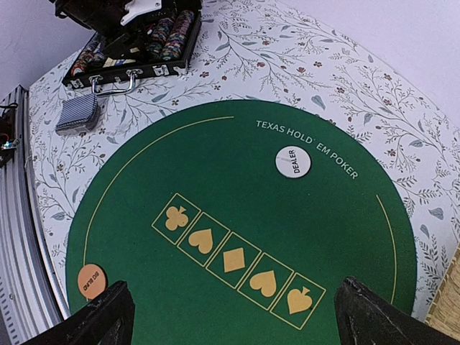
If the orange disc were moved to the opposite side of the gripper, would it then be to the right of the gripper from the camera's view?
yes
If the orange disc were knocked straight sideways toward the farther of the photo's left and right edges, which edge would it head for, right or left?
right
